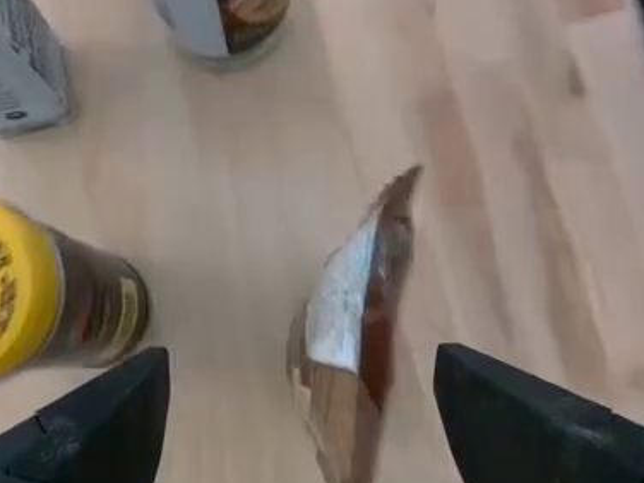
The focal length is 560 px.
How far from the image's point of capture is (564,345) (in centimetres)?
38.7

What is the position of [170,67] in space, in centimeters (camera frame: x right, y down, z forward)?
(-7.1, -8.1, 25.5)

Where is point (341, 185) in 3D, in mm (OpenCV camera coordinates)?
(8, -25, 261)

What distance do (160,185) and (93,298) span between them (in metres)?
0.095

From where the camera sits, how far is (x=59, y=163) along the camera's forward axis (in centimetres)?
24.0

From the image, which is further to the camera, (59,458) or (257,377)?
(257,377)

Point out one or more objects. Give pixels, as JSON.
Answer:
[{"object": "packet", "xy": [350, 343]}]

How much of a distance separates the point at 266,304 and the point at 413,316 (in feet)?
0.540

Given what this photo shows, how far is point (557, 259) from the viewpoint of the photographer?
396 millimetres

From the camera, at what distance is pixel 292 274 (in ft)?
0.819

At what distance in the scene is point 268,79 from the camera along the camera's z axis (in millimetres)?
263

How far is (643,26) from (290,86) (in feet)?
0.984

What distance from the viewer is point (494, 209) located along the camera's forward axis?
1.312 feet

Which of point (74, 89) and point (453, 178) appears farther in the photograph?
point (453, 178)

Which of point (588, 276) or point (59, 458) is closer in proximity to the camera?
point (59, 458)

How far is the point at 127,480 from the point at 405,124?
362 mm

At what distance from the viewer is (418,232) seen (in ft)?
1.293

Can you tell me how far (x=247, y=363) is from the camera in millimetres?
239
